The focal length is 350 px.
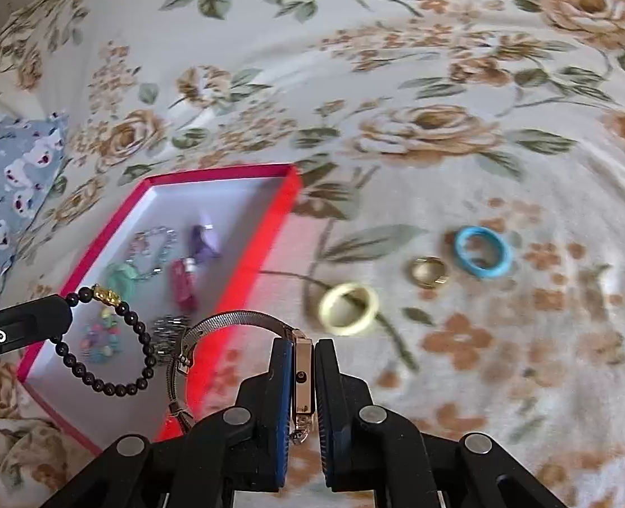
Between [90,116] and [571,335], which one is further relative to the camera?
[90,116]

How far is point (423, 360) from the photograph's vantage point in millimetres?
179

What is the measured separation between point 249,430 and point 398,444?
0.114 ft

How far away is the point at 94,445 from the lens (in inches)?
7.33

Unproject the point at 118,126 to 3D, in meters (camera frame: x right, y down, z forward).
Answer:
(-0.381, -0.255, 0.573)

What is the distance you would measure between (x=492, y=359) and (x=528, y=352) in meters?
0.02

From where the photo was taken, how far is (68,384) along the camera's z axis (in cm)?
24.5

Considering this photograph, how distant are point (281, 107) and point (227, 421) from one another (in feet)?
1.52

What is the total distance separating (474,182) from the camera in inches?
9.95

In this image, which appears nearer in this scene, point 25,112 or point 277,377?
point 277,377

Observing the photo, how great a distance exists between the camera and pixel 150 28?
480 mm

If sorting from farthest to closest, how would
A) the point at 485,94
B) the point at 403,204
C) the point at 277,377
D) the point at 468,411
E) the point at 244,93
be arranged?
the point at 244,93, the point at 485,94, the point at 403,204, the point at 468,411, the point at 277,377

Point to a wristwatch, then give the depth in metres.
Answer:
(303, 379), 0.108 metres

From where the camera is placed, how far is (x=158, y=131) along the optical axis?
55.6cm

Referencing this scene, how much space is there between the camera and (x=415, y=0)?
40.3cm

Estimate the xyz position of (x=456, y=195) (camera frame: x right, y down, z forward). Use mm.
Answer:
(113, -46, 251)

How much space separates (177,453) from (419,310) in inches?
6.61

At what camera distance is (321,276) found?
0.818ft
